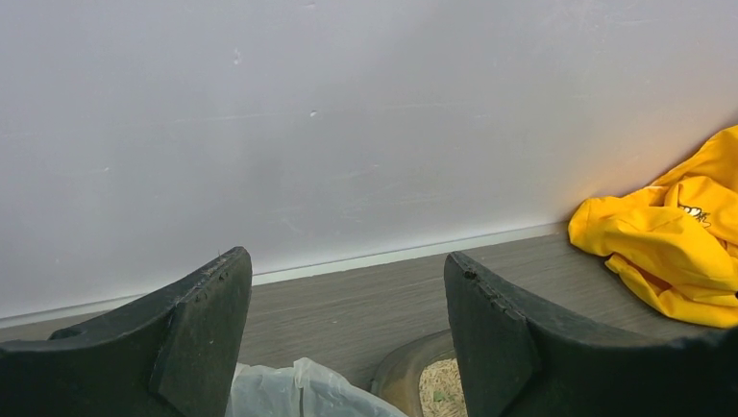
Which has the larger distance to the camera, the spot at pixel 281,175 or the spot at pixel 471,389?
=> the spot at pixel 281,175
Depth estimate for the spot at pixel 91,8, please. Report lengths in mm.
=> approximately 276 millimeters
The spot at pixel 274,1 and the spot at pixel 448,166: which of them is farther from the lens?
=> the spot at pixel 448,166
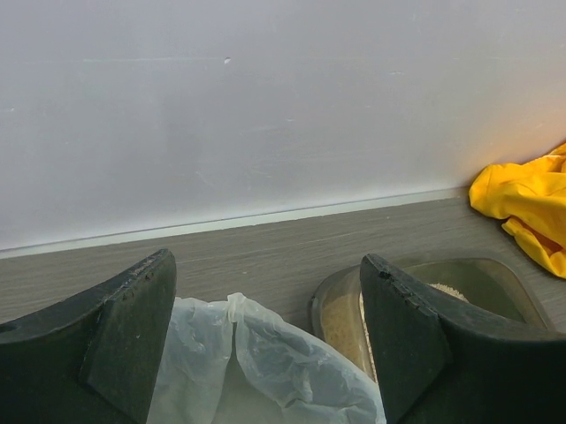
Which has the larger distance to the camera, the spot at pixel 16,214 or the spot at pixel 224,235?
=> the spot at pixel 224,235
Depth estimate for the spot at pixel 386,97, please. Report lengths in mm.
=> approximately 456 millimeters
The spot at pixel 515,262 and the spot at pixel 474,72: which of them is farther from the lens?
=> the spot at pixel 515,262
